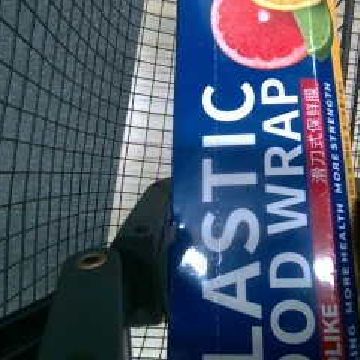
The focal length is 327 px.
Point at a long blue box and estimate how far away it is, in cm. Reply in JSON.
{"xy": [263, 186], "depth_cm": 7.9}
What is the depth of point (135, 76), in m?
0.29
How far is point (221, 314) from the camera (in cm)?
7.6
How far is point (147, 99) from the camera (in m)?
0.30
